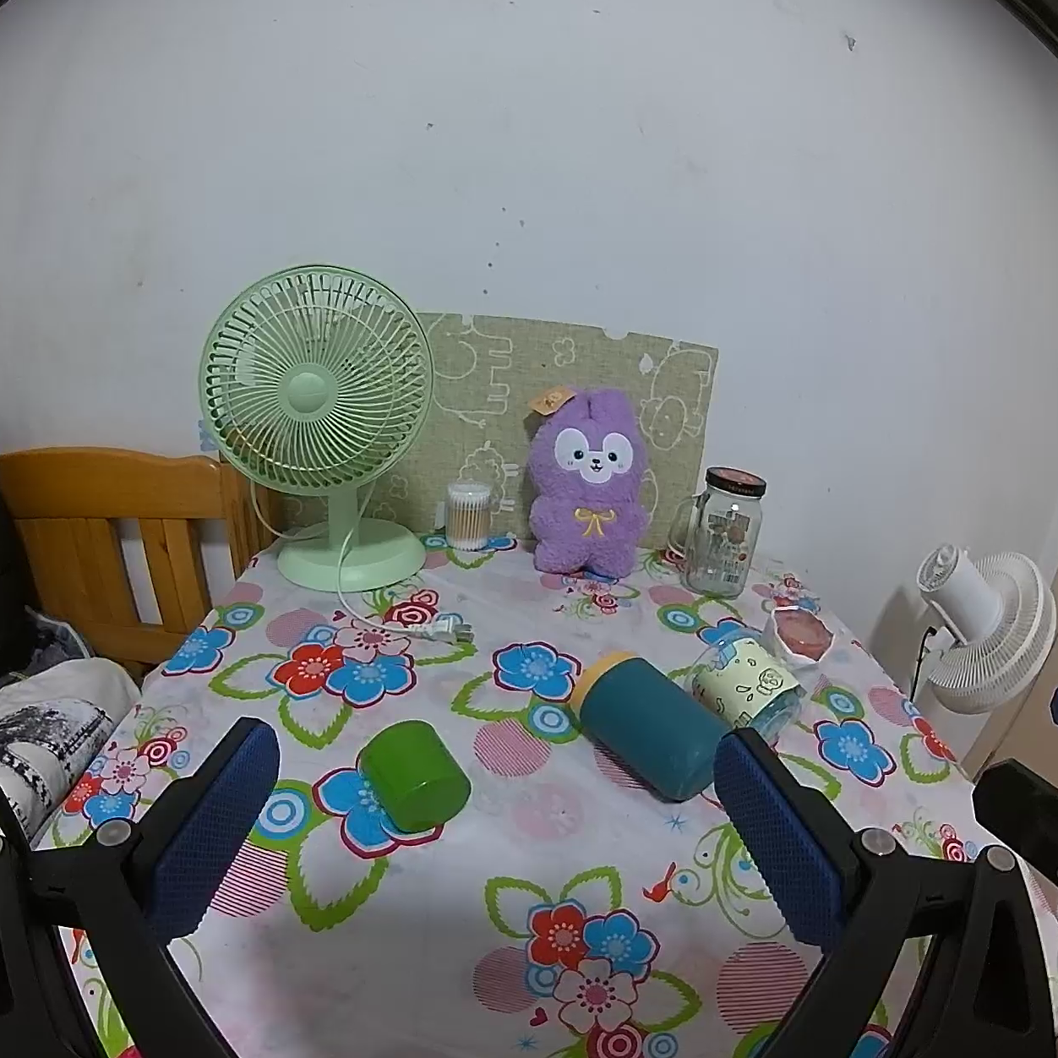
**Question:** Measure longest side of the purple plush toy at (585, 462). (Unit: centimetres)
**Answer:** 21.3

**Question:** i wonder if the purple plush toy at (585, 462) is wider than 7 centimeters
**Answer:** yes

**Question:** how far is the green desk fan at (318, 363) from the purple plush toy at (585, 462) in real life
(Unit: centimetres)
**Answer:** 30.8

